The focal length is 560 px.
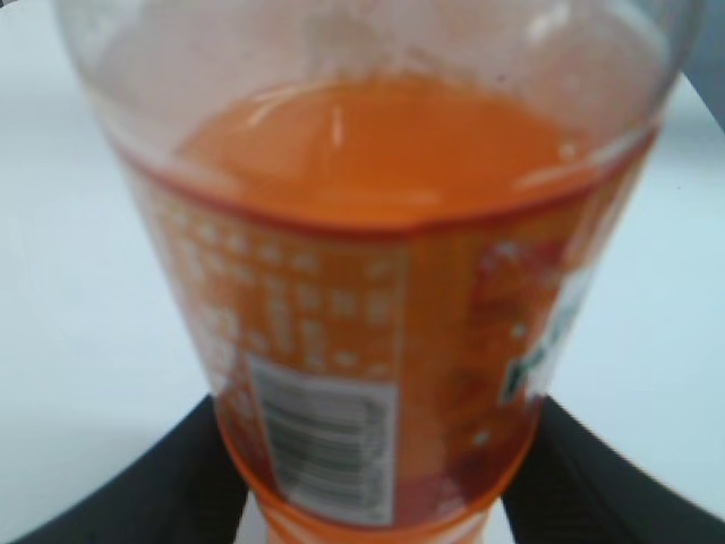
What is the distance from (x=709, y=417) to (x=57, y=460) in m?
0.22

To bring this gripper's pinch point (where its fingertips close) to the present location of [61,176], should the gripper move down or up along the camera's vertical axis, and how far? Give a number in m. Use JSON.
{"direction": "up", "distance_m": 0.073}

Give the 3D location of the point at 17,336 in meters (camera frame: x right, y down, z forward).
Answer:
(-0.136, 0.033, 0.222)

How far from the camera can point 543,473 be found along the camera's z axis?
0.09 metres

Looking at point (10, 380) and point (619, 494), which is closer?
point (619, 494)

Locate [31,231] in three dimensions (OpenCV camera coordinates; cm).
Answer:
(-15.7, -1.0, 26.6)

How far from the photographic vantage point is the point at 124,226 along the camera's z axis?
26.9 centimetres

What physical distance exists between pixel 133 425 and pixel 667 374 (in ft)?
0.63

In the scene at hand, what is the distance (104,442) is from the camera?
19.1 centimetres

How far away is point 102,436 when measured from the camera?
193 millimetres

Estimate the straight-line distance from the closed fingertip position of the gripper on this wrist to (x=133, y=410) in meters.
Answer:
0.12

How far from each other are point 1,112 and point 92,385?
226 mm

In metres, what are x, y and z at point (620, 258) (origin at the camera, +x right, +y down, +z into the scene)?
(0.114, 0.002, 0.248)

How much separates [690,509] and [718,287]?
0.20m

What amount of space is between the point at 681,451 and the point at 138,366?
19.3 cm

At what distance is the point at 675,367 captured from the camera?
0.21m

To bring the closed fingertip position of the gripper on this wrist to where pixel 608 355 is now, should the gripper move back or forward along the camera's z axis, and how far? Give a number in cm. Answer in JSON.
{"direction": "forward", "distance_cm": 9.3}

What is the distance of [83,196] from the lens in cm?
28.5

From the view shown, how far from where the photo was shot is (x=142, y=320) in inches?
9.00

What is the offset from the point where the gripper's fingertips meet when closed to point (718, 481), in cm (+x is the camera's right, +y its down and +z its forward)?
(11.1, 4.1, 5.8)

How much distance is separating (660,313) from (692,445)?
57 millimetres

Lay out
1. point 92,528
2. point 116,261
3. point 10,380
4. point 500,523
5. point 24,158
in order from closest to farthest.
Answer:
point 92,528 < point 500,523 < point 10,380 < point 116,261 < point 24,158

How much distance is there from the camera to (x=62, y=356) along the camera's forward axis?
216mm

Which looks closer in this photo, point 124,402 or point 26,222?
point 124,402

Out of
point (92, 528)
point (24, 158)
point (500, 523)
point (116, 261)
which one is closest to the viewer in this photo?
point (92, 528)

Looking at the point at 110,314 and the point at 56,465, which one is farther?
the point at 110,314

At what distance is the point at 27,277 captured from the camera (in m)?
0.24
